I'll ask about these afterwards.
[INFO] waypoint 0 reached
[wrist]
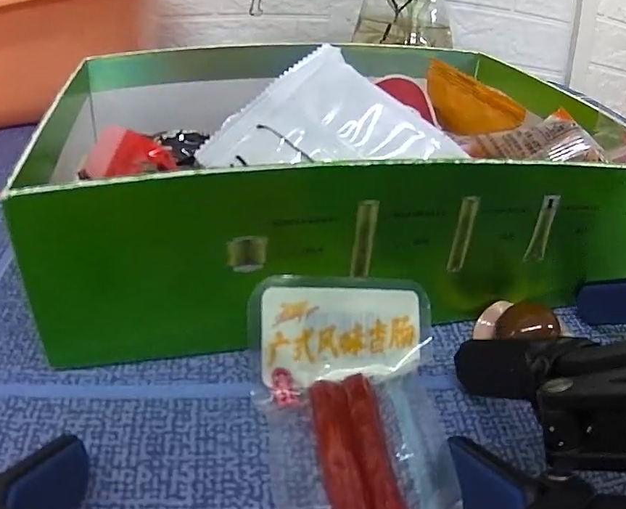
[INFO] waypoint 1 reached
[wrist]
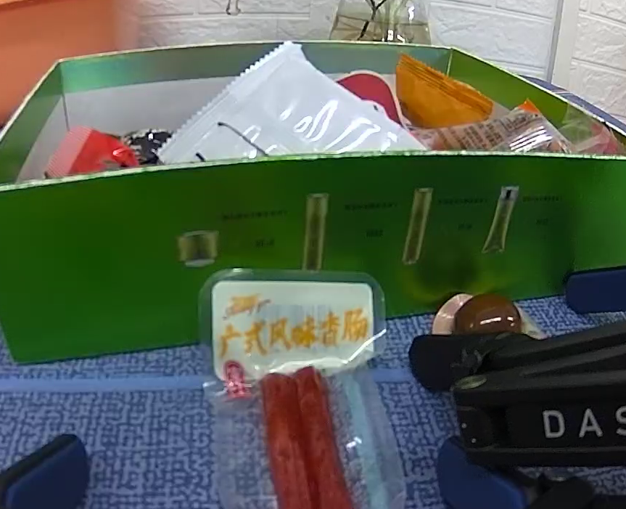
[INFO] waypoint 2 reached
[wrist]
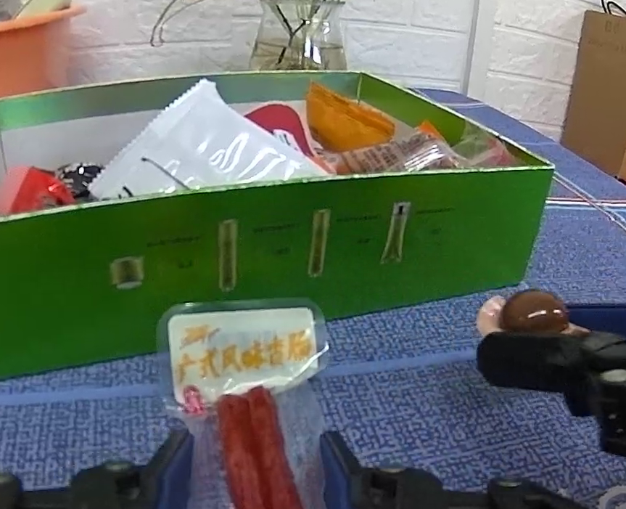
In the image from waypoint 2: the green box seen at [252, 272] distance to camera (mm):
210
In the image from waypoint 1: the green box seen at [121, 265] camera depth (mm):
164
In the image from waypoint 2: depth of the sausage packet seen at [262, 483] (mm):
144
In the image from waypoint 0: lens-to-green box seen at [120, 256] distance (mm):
156
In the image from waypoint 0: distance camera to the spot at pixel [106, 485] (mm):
136
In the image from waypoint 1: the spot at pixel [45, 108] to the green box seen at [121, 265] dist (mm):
155
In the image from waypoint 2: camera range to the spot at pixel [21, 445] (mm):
161
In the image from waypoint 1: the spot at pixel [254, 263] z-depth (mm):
177
